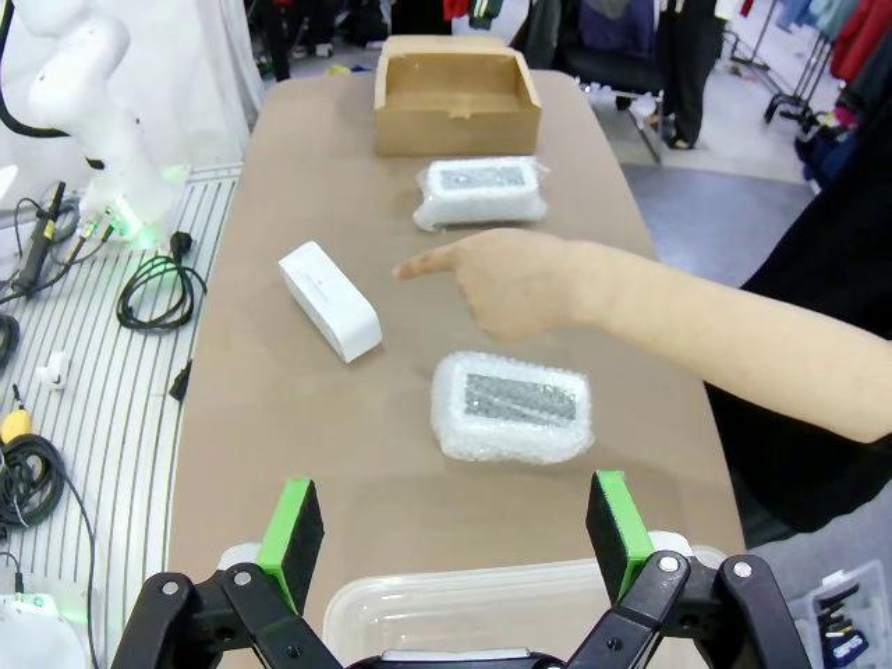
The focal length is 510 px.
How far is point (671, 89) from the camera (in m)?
2.102
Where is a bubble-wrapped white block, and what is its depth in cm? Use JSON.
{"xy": [496, 407], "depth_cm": 45.8}
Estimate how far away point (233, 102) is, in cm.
180.7
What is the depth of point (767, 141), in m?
2.475
